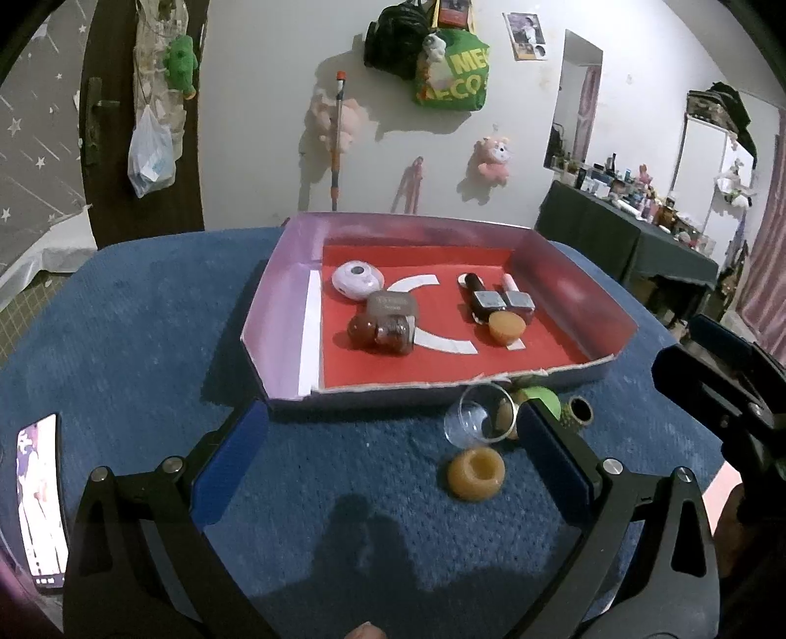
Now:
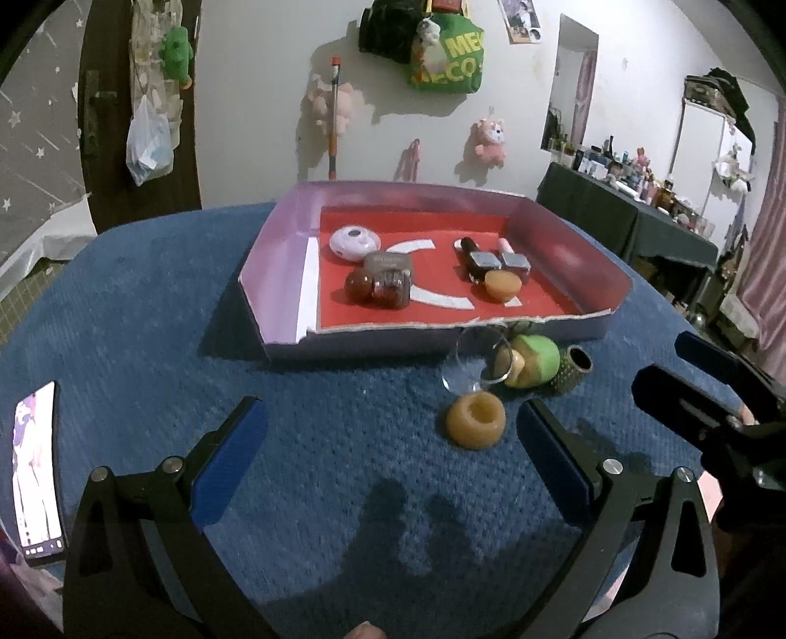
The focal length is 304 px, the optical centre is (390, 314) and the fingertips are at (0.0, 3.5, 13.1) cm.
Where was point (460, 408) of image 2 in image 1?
[462, 463]
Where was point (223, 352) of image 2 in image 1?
[225, 398]
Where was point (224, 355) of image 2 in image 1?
[226, 401]
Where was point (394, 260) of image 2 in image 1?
[398, 302]
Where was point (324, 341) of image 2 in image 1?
[328, 400]
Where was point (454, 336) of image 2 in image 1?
[457, 393]
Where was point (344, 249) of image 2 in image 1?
[347, 287]
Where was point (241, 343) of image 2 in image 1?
[243, 389]
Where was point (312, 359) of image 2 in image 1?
[315, 409]
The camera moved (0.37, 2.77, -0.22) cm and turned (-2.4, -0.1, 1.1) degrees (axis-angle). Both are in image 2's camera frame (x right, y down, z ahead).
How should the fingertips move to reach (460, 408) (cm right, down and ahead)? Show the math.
In image 1: (462, 463)
Lens distortion: too large to triangulate
Depth ≈ 16.7 cm
Right of the camera ≈ 4.1 cm
Down from the camera ≈ 5.4 cm
Offset = (right, down, depth) − fingertips = (4.1, 5.4, 16.7) − (0.0, 3.5, 13.1) = (4.1, 1.9, 3.6) cm
Between the fingers? no
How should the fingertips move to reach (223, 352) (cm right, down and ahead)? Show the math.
In image 1: (225, 398)
Lens distortion: too large to triangulate
Depth ≈ 20.1 cm
Right of the camera ≈ -12.4 cm
Down from the camera ≈ 2.8 cm
Offset = (right, down, depth) − fingertips = (-12.4, 2.8, 20.1) − (0.0, 3.5, 13.1) = (-12.4, -0.7, 7.0) cm
Between the fingers? no
